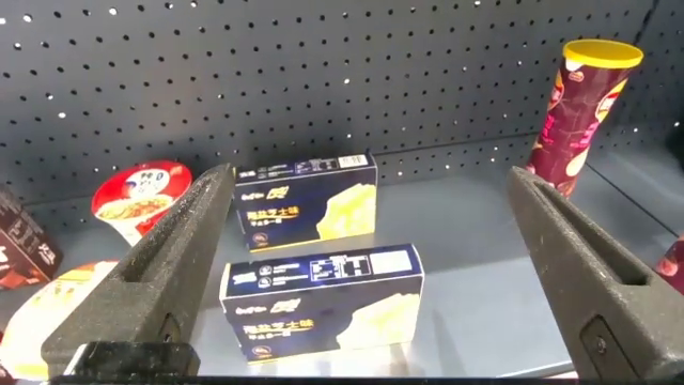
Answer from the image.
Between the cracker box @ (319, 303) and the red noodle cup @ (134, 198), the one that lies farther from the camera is the red noodle cup.
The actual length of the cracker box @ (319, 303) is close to 156 mm.
